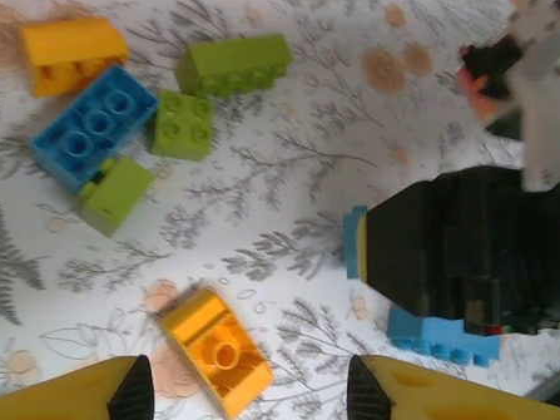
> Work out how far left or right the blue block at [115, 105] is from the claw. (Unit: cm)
left: 6.9 centimeters
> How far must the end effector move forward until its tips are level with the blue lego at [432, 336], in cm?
15.7 centimeters
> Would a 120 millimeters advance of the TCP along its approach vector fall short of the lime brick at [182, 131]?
yes
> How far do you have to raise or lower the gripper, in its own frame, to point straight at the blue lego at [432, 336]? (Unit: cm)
down: 12.8 centimeters
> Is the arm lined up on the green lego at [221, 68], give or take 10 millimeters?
no
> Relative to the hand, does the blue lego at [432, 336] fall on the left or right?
right
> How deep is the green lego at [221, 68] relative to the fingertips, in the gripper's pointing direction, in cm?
20.6 centimeters
